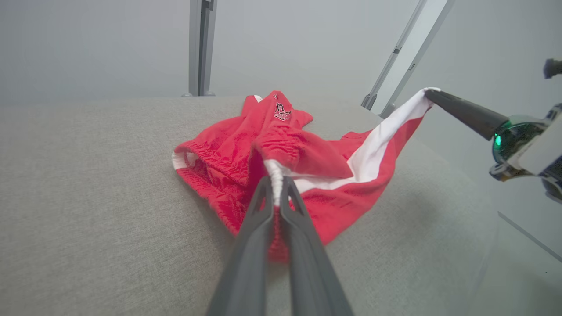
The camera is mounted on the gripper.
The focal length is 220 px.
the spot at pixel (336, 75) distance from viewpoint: 1001 mm.
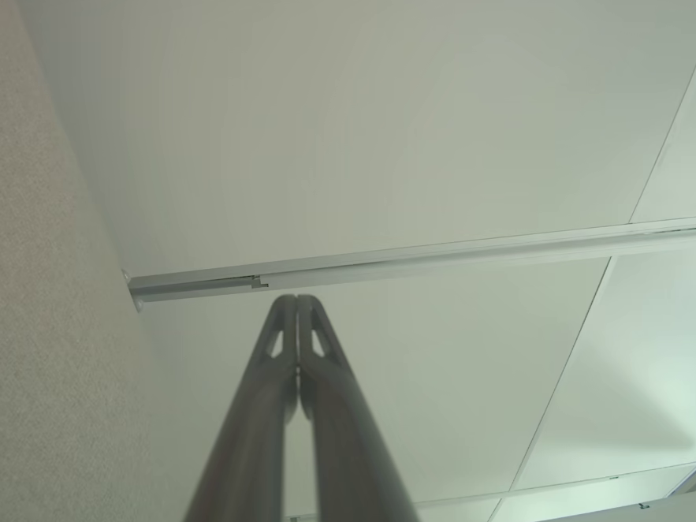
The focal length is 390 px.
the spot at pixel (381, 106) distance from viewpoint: 628 mm.
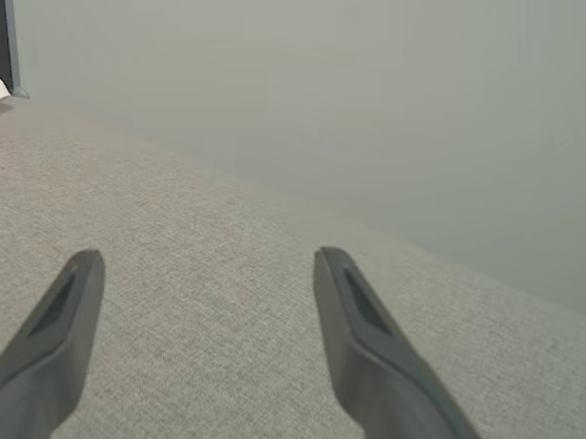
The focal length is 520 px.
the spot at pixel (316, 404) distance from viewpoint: 188 mm.
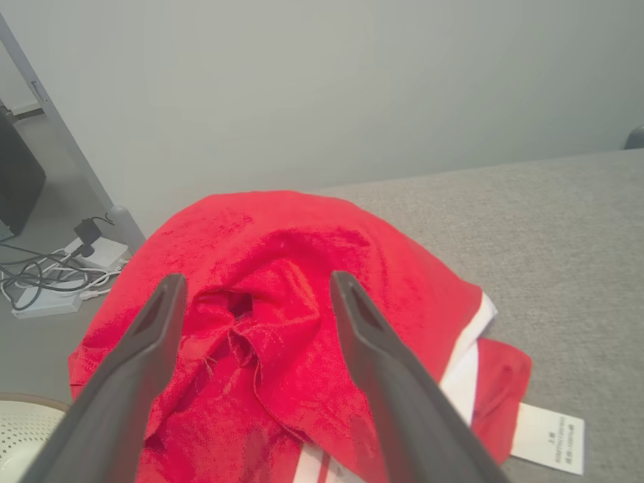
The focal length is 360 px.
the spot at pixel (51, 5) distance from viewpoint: 477 mm.
